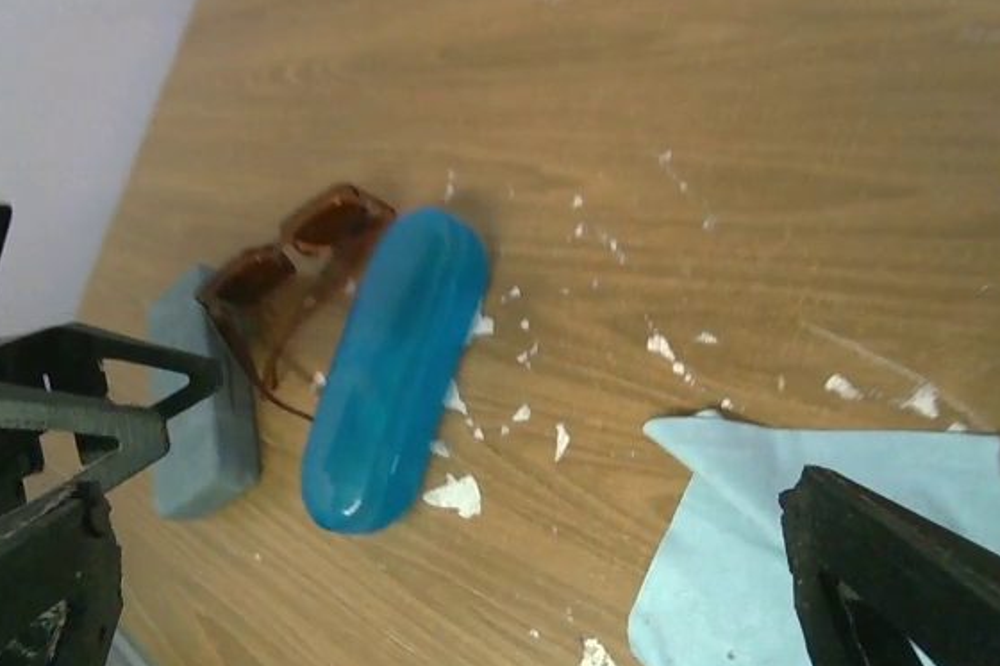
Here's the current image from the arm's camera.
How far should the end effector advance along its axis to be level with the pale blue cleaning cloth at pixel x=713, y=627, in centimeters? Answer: 9.0
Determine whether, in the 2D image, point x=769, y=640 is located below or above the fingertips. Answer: below
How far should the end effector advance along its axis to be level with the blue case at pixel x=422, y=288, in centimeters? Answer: 22.1
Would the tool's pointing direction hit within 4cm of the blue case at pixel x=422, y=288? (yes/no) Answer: no
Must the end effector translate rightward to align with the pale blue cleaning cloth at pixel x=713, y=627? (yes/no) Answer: yes
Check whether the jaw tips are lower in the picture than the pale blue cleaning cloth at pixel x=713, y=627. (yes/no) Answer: no
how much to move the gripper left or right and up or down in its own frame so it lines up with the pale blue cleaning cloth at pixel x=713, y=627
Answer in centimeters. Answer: 9.2 to the right; 14.4 down
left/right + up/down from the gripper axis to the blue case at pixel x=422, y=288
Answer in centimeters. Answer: 1.2 to the left; 8.0 down
